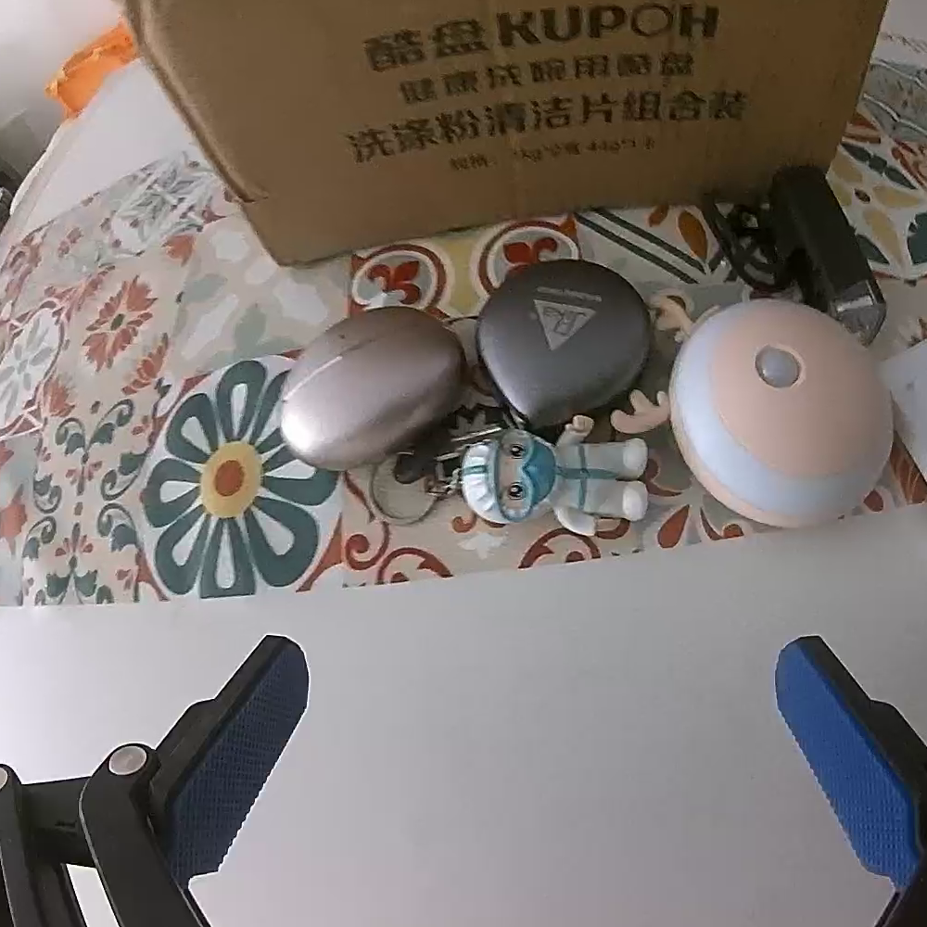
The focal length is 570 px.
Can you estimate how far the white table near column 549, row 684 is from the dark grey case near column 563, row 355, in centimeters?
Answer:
Around 9 centimeters.
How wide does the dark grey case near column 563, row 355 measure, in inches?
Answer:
Probably around 2 inches.
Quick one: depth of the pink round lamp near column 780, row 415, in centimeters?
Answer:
I'd say 14 centimeters.
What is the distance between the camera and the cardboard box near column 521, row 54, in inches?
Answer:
I'd estimate 5 inches.
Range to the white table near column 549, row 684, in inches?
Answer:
I'd estimate 6 inches.
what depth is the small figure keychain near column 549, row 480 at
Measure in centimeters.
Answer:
The camera is 15 centimeters from the small figure keychain near column 549, row 480.
